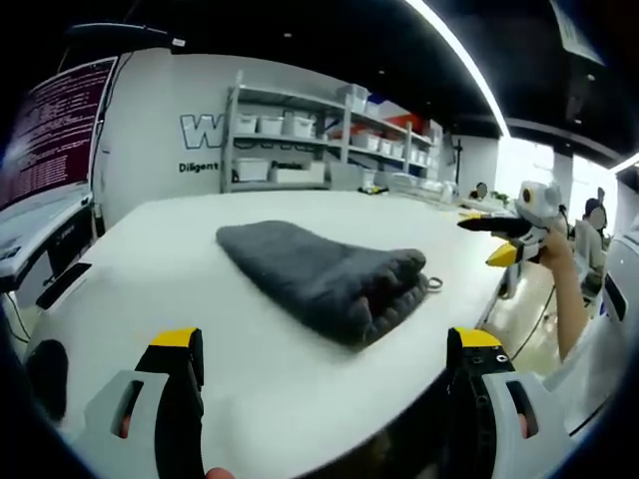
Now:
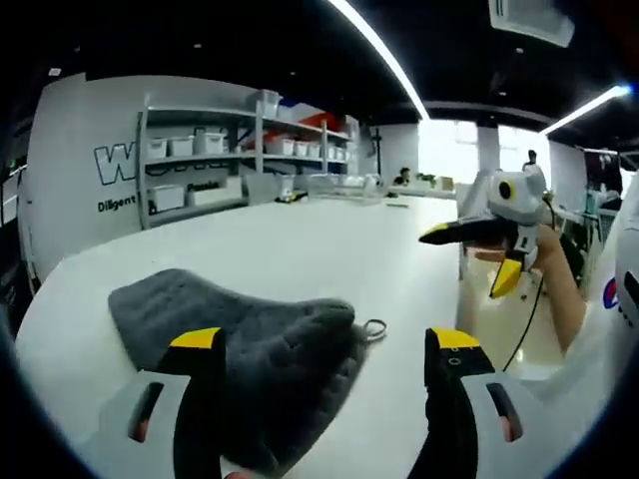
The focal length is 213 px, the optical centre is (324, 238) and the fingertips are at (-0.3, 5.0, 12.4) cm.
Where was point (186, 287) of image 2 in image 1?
[298, 232]
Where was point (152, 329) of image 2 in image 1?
[270, 254]
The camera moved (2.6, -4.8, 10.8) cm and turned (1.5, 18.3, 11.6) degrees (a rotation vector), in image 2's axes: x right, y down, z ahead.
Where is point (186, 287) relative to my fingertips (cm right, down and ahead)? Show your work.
Match in image 1: (298, 232)
Lens distortion: too large to triangulate
Depth by eye ≈ 25.0 cm
Right of the camera ≈ -19.6 cm
Down from the camera ≈ 7.0 cm
Offset = (right, down, depth) - fingertips = (-19.6, 7.0, 25.0) - (-0.3, 5.0, 12.4) = (-19.3, 2.0, 12.6) cm
Is that point where the fingertips would close? no
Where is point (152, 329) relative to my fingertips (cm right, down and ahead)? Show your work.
Match in image 1: (270, 254)
Lens distortion: too large to triangulate
Depth by eye ≈ 15.9 cm
Right of the camera ≈ -18.8 cm
Down from the camera ≈ 10.0 cm
Offset = (right, down, depth) - fingertips = (-18.8, 10.0, 15.9) - (-0.3, 5.0, 12.4) = (-18.5, 5.0, 3.5) cm
Is that point where the fingertips would close? no
